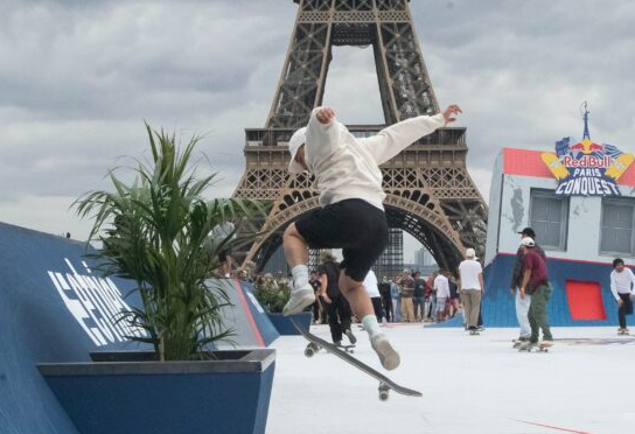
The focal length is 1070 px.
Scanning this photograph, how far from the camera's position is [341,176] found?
18.5 feet

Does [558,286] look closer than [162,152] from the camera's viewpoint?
No

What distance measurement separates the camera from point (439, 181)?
52.8 meters

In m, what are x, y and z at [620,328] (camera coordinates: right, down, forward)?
(6.15, 2.26, 21.55)

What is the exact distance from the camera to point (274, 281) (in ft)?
94.9

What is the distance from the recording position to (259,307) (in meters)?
23.3

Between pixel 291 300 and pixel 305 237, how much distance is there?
378 millimetres

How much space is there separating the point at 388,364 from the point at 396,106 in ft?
160

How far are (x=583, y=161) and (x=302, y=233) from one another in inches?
879

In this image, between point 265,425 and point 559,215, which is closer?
point 265,425

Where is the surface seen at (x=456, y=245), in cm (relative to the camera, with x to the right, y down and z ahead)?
(644, 132, 4914)

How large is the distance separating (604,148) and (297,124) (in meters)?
29.5

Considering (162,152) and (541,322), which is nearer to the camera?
(162,152)

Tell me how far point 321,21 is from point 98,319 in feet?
166

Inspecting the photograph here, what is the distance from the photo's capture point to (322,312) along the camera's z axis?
98.7 ft

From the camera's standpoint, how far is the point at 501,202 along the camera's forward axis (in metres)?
26.9

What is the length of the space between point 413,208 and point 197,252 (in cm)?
4708

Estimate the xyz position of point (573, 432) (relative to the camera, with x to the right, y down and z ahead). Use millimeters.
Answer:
(1446, 1214, 6025)

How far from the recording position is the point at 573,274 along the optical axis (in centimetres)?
2673

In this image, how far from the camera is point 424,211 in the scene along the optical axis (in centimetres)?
5156

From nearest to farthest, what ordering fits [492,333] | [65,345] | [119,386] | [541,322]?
1. [119,386]
2. [65,345]
3. [541,322]
4. [492,333]

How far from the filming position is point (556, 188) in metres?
27.0

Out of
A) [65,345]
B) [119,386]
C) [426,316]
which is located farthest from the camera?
[426,316]
